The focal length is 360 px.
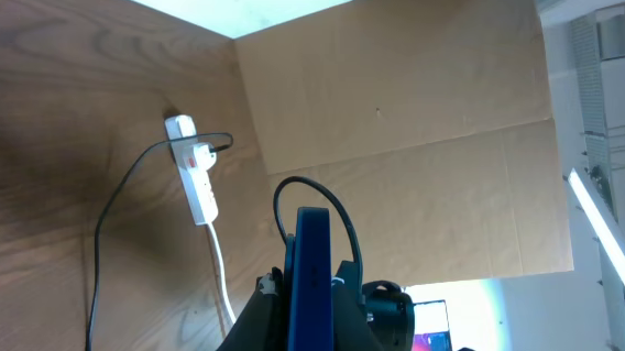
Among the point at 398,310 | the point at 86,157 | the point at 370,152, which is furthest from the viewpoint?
the point at 370,152

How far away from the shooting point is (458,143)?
0.921 meters

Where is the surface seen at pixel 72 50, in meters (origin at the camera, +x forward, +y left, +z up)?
(0.466, 0.322, 0.168)

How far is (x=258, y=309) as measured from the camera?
0.075 m

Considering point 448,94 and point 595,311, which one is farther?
point 595,311

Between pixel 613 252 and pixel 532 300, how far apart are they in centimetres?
84.7

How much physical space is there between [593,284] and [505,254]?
301.8cm

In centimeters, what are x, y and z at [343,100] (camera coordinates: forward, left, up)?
(96.4, -8.4, 20.1)

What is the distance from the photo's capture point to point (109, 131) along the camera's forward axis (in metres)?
0.504

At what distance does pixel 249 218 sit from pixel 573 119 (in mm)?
3392

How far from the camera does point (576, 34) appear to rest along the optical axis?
9.894 ft

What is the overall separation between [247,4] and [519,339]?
150.63 inches

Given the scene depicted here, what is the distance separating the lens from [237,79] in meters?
0.988

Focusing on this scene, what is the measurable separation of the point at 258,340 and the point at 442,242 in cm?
100.6

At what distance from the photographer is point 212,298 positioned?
68.2 centimetres

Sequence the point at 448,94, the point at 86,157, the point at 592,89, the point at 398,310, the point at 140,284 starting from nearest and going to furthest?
the point at 398,310 → the point at 86,157 → the point at 140,284 → the point at 448,94 → the point at 592,89

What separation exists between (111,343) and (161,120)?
0.361m

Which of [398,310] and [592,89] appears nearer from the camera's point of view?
[398,310]

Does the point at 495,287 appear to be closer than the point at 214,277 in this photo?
No

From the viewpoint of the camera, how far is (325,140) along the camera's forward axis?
3.281 ft

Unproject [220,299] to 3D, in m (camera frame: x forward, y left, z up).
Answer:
(0.707, 0.182, -0.246)

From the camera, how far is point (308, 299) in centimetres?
7.3

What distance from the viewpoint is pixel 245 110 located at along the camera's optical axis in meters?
1.009
